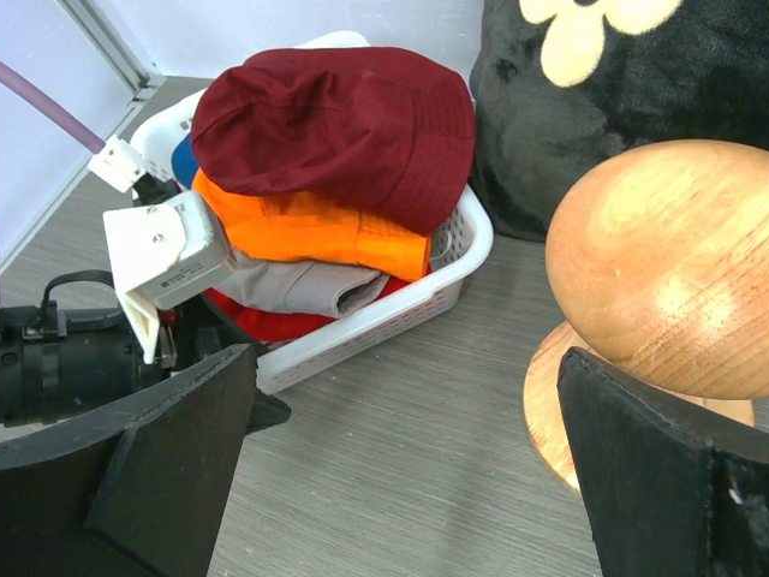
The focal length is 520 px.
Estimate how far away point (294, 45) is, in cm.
66.1
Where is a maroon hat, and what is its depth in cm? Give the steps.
Location: (343, 123)
Edge pixels: (202, 96), (473, 154)
Apparent size = sqrt((473 - 202)**2 + (154 - 96)**2) = 277 px
Physical size ~ 22.4 cm
Distance = focal length * physical size / apparent size = 520 * 22.4 / 277 = 42.1 cm
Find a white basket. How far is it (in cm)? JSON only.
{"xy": [463, 239], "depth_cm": 40.3}
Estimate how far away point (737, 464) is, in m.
0.07
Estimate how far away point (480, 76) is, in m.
0.42
